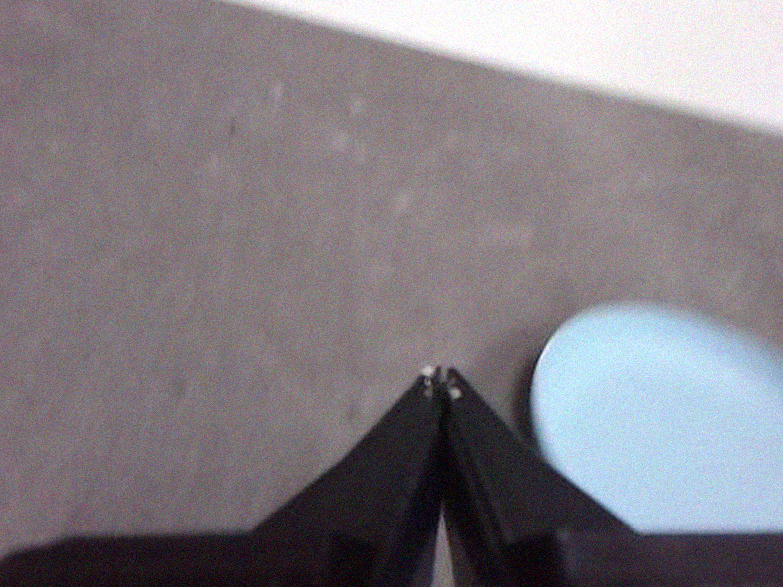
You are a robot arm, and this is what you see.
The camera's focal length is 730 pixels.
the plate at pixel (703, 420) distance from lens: 38.1 cm.
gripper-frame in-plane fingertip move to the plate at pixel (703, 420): 13.7 cm right, then 14.7 cm down.
